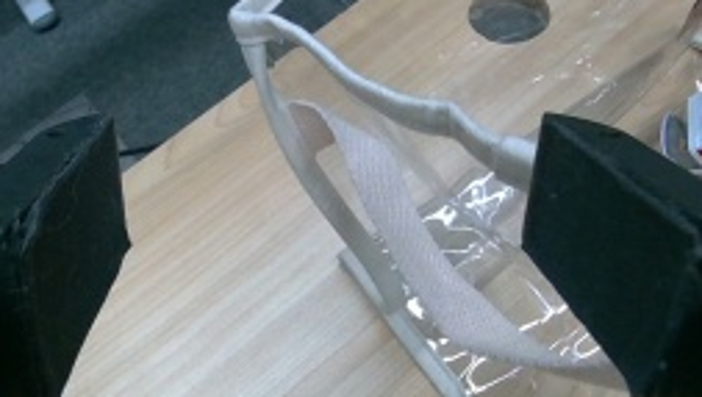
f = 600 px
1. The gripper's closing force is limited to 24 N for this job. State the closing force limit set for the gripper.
The gripper's closing force is limited to 24 N.
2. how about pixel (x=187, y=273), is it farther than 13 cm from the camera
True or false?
true
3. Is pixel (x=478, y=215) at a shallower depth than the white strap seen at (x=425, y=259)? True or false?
false
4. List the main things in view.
Clear plastic bag, pale strap, table, black gripper fingers
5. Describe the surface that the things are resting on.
They are resting on a light wood-grain tabletop.
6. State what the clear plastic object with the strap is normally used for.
Carrying or holding items
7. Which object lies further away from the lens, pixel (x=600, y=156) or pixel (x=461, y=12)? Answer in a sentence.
As for pixel (x=600, y=156) and pixel (x=461, y=12), the farther away is pixel (x=461, y=12).
